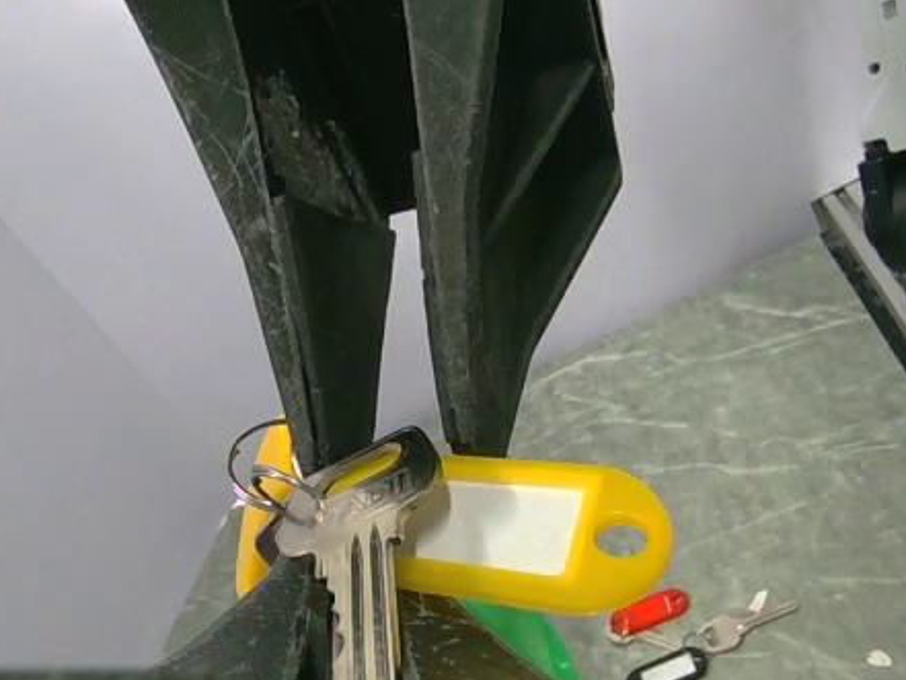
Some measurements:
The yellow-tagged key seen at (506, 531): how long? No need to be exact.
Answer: 0.03 m
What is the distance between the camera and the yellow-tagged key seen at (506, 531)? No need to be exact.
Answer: 0.10 m
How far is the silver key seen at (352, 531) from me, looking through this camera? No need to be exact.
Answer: 0.11 m
